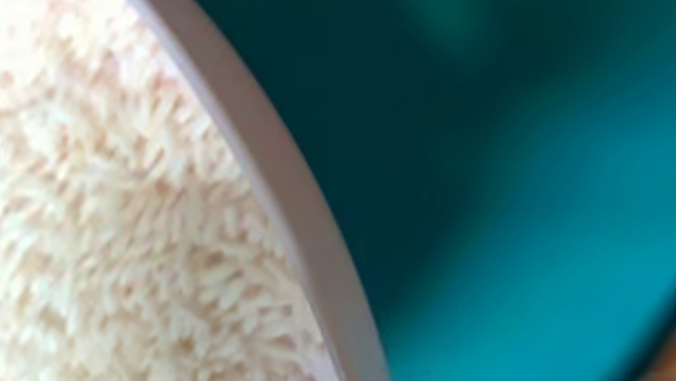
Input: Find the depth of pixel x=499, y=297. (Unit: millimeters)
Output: 152 mm.
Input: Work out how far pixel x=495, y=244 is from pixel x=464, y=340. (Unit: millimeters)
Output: 24 mm.
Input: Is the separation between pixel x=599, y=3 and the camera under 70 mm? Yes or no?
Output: No.
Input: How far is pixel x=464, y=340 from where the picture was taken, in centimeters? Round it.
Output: 16 cm.
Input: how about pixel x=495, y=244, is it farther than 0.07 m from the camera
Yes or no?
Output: Yes.
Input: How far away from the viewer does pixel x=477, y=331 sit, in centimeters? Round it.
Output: 16 cm.
